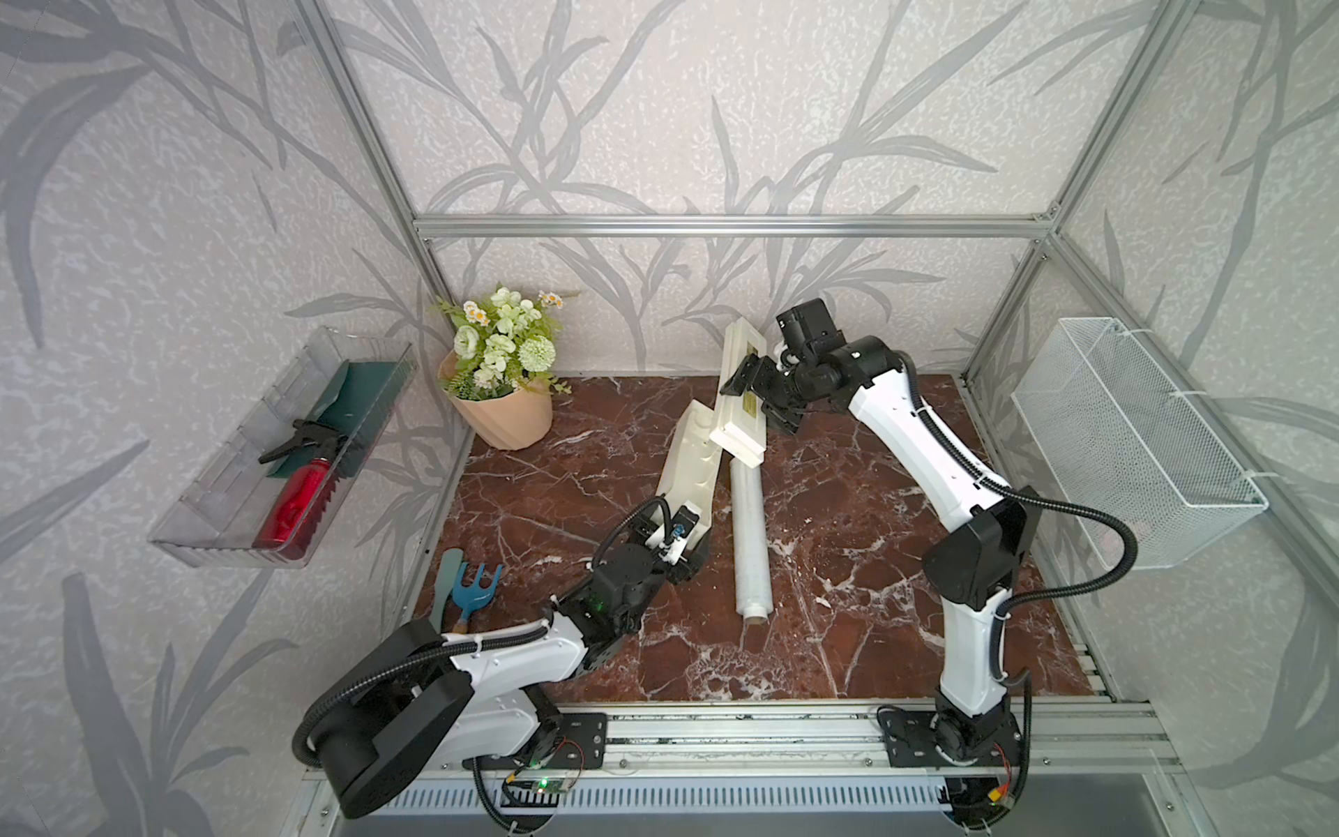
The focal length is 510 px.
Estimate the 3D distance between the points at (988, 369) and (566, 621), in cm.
108.5
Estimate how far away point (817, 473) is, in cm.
105.7
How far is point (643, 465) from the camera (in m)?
1.07
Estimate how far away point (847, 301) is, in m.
1.13
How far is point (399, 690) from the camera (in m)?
0.48
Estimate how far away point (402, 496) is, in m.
0.97
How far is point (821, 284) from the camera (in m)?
1.09
